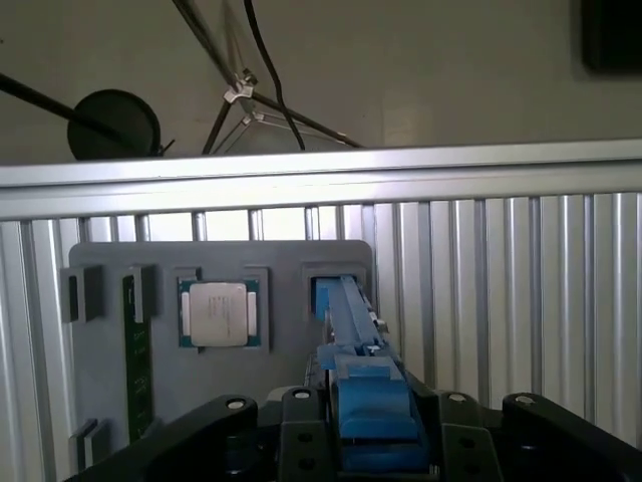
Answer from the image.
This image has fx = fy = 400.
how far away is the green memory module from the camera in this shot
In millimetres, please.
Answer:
262
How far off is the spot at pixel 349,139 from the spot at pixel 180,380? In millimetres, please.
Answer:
884
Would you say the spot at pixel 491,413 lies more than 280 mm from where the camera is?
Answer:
Nope.
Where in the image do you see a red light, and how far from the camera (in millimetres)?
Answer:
Red light not visible.
